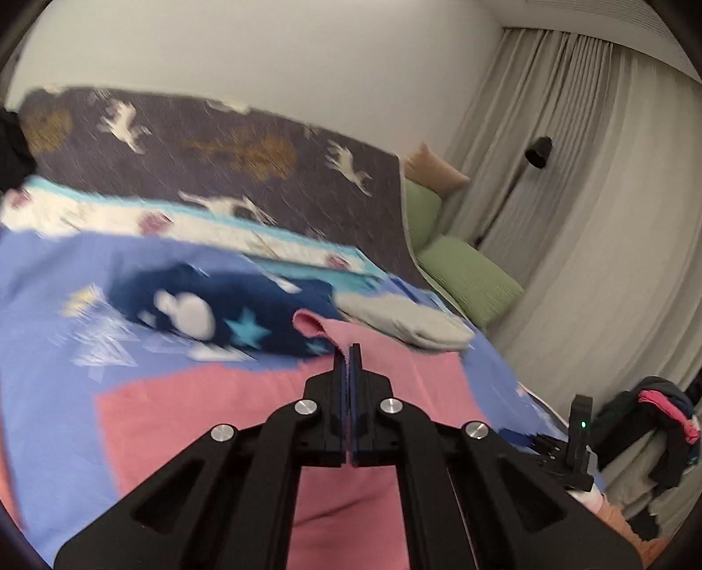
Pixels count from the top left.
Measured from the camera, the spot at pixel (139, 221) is 51.8 centimetres away.
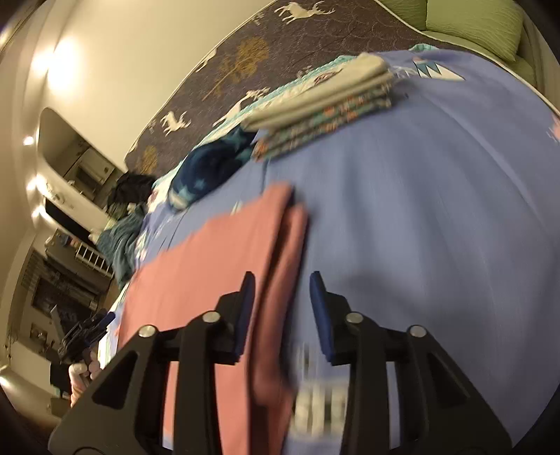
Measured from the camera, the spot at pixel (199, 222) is 34.7 centimetres away.
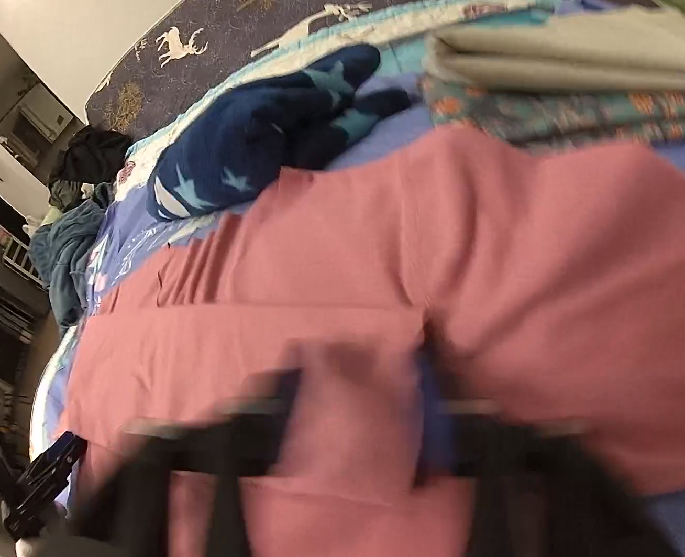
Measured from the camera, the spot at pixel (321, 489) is 9.9 centimetres away.
